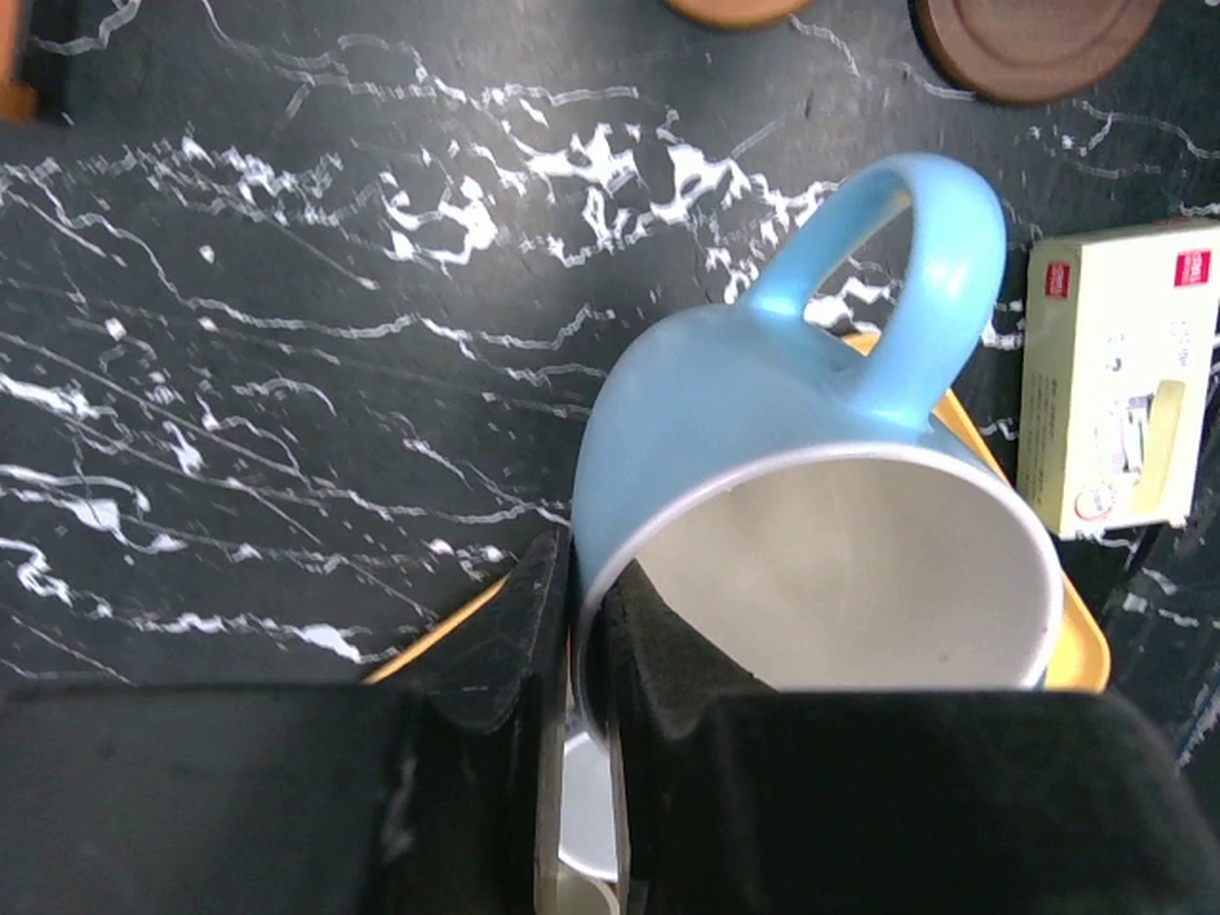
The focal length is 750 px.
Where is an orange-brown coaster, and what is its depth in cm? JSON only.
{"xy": [1026, 52], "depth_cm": 26.6}
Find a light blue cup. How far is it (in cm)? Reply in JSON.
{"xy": [772, 467], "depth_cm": 10.5}
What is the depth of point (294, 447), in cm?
30.6
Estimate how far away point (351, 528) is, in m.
0.32
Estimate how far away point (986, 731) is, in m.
0.03
